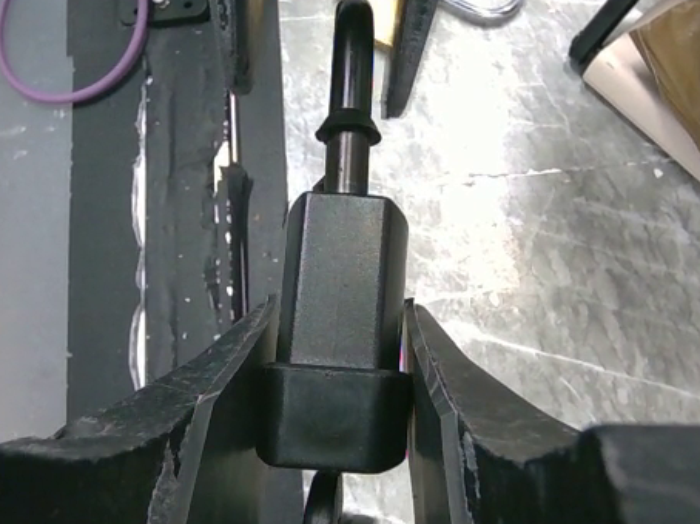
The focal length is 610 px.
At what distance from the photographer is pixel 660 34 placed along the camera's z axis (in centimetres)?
36.8

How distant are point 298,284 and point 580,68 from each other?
38.6 cm

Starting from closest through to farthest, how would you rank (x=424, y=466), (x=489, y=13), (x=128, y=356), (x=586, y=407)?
(x=424, y=466), (x=586, y=407), (x=128, y=356), (x=489, y=13)

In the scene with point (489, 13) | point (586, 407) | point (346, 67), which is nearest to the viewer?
point (346, 67)

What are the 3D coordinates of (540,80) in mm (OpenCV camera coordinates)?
(136, -130, 427)

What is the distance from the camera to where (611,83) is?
0.401m

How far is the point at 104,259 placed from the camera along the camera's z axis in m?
0.427

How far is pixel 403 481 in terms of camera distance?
38.0cm

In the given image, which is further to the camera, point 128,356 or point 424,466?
point 128,356

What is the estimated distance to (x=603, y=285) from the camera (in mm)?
393

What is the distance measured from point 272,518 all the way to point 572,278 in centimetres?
24.7

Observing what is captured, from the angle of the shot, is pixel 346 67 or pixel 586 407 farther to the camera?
pixel 586 407

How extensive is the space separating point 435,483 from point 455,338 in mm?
317

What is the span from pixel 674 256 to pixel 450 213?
0.149 meters

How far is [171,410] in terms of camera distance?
84 mm

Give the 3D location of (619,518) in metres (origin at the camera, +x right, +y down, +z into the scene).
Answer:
(0.014, 0.014, 0.032)

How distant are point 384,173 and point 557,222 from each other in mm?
122

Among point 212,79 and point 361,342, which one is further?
point 212,79

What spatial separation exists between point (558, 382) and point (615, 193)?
134 millimetres

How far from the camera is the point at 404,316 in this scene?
145mm

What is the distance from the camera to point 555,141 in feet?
1.368

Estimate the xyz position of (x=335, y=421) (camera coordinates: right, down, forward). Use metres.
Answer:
(-0.003, 0.027, 0.105)

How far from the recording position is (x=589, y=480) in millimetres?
36
